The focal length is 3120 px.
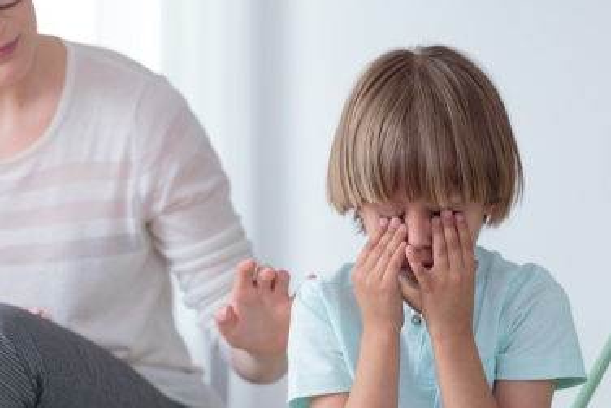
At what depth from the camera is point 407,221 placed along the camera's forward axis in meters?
2.47

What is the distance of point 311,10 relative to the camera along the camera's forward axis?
8.32 m

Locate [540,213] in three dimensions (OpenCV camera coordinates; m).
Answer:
(0.58, 0.02, 7.75)

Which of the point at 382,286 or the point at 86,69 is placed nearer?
the point at 382,286

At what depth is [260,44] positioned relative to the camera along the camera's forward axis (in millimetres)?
8320

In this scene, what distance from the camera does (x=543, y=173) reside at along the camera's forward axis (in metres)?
7.77

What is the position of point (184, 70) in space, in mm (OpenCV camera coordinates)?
(-289, -318, 7434)

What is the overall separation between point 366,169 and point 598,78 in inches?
210

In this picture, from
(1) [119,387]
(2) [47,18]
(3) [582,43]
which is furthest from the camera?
(3) [582,43]

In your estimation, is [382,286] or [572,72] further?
[572,72]

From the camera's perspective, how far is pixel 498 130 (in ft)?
8.32

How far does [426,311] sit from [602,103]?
5.38 m

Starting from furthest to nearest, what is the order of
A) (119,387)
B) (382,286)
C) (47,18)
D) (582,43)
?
(582,43) → (47,18) → (119,387) → (382,286)

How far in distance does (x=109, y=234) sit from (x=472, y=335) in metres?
1.13

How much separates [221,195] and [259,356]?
0.38 meters

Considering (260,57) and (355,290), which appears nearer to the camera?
(355,290)

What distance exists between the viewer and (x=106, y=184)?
3.50 metres

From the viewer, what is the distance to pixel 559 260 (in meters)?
7.71

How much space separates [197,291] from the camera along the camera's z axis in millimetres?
3508

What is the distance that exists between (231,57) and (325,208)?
47 centimetres

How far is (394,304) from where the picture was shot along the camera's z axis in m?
2.43

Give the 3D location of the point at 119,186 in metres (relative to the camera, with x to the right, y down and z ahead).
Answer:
(-0.21, -0.02, 3.50)

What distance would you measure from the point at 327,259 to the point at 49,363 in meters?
5.15
